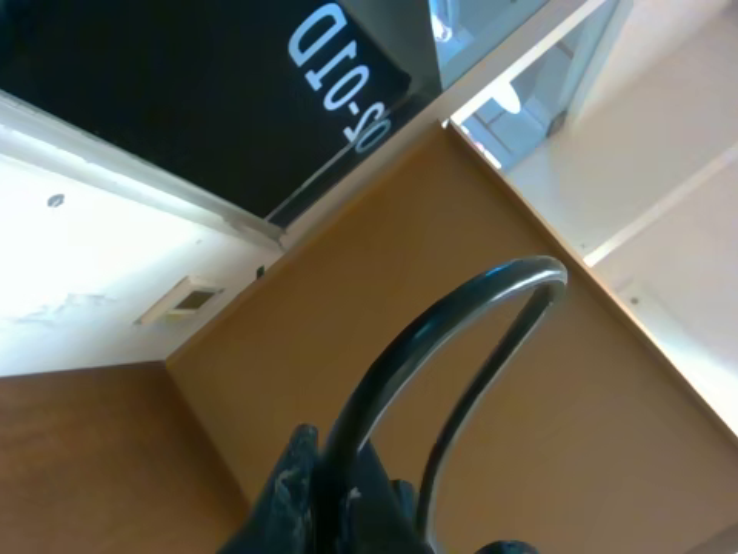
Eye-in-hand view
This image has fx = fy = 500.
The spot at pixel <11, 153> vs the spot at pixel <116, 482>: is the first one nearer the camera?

Yes

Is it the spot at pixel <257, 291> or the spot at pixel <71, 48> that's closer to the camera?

spot at pixel <71, 48>

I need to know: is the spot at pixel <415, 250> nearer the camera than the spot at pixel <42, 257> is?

No

